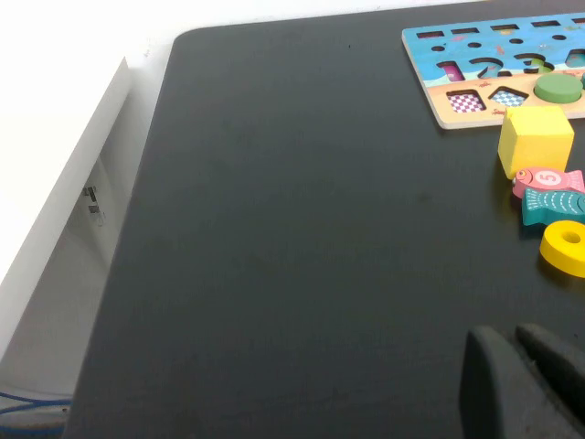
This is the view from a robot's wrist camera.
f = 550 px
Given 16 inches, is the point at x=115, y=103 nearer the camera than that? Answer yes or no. no
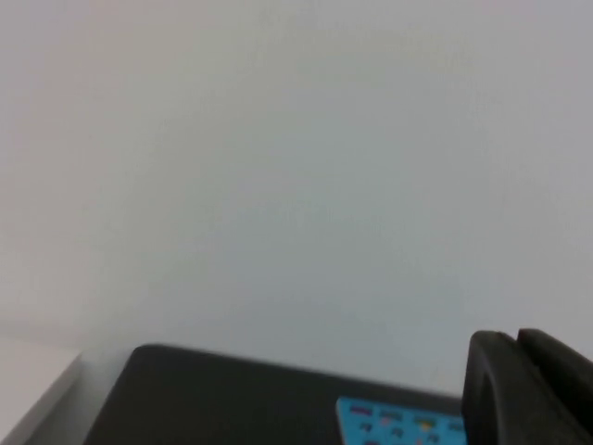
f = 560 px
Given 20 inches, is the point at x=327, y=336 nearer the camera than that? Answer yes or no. no
